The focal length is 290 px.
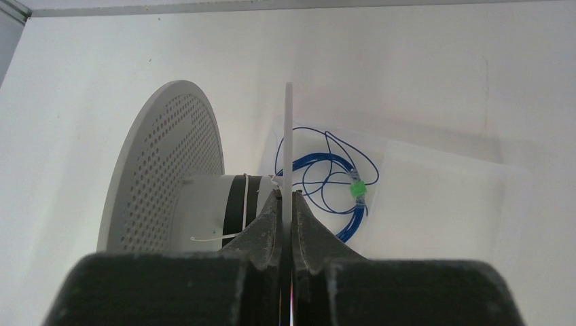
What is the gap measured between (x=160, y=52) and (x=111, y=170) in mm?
223

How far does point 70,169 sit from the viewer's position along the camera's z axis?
50.3 centimetres

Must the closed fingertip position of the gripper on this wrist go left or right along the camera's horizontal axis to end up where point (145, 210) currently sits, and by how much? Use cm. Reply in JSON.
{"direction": "left", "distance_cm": 6.1}

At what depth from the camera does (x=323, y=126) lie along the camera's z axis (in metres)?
0.416

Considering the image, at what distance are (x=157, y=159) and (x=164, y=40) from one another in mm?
478

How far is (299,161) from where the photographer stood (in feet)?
1.321

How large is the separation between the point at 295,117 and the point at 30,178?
492 millimetres

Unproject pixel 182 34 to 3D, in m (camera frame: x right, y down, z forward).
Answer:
(-0.193, -0.229, 0.520)

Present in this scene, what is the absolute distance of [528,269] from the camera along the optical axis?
1.050 feet

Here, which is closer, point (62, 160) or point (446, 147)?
point (446, 147)

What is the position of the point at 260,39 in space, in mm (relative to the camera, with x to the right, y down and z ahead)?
(-49, -202, 479)

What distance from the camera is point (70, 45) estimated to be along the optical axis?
582 mm

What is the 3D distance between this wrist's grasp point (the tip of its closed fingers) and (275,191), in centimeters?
1.1

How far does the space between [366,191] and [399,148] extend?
75 millimetres

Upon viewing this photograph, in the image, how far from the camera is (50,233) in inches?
18.90

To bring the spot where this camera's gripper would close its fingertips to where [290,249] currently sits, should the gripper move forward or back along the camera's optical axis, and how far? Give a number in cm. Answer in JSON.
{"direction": "back", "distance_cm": 6.7}

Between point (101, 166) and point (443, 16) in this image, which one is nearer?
point (443, 16)

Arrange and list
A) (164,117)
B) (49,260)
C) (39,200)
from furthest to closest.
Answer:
(39,200) > (49,260) > (164,117)

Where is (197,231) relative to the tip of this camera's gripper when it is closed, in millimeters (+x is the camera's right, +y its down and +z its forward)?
(-47, 19, 4)

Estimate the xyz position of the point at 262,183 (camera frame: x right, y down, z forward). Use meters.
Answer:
(-0.016, 0.012, 0.170)

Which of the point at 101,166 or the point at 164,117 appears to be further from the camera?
the point at 101,166

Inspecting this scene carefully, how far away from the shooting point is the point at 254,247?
7.9 centimetres

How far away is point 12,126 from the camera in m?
0.562

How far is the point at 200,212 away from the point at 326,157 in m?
0.259

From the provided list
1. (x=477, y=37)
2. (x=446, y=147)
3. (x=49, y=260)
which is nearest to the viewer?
(x=446, y=147)

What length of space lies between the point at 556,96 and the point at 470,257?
0.227 meters

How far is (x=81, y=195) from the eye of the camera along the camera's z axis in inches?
19.06
